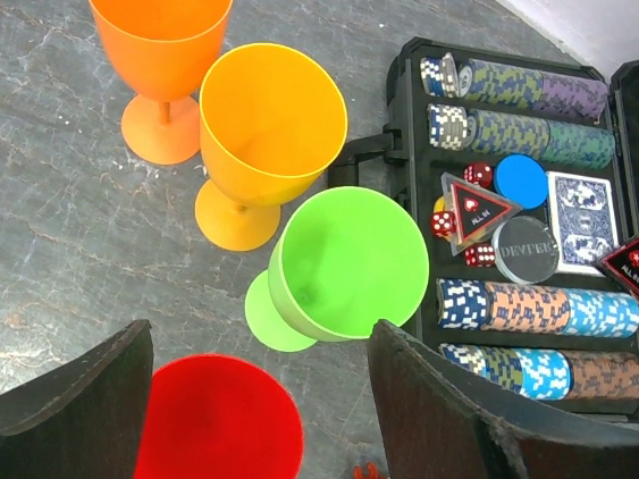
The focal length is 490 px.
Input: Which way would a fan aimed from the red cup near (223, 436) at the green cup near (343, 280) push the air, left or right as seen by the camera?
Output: Right.
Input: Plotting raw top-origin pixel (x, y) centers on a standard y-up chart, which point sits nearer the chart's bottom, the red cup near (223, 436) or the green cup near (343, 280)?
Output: The green cup.
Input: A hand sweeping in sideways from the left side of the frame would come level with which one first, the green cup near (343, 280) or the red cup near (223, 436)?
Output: The red cup.
